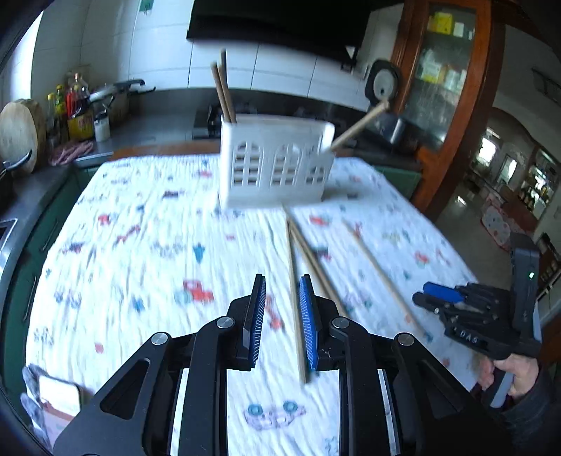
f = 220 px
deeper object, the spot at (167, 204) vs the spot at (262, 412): The spot at (167, 204)
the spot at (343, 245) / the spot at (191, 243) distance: 23 centimeters
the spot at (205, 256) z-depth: 27 centimeters
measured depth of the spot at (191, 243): 28 centimeters
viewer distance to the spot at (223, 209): 35 centimeters
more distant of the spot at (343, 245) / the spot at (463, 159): The spot at (463, 159)
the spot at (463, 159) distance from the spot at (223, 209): 125 centimeters
